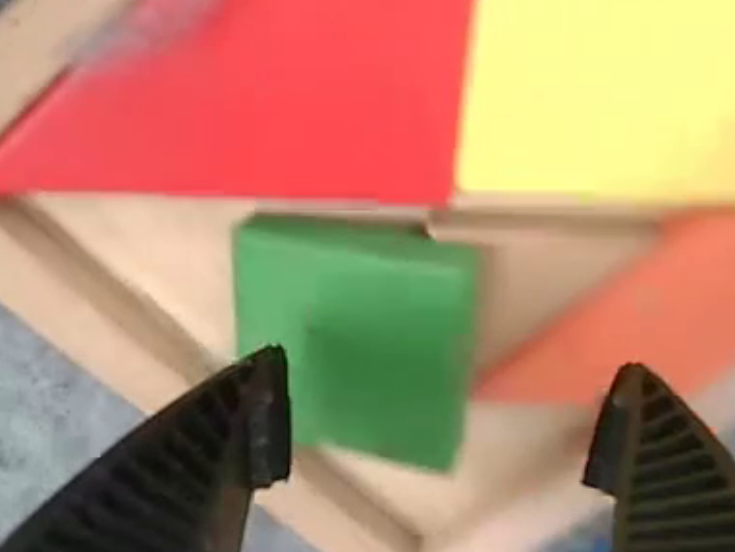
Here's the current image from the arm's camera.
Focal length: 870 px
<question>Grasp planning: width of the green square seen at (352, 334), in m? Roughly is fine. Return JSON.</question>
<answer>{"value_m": 0.04}</answer>
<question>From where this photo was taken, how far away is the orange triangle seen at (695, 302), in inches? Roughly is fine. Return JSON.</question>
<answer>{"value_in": 5}</answer>
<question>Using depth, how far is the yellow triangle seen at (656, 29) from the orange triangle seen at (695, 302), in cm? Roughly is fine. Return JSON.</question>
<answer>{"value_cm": 4}</answer>
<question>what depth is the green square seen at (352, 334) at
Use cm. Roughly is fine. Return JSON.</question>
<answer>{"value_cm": 13}</answer>
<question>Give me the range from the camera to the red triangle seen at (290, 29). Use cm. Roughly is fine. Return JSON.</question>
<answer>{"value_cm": 11}</answer>
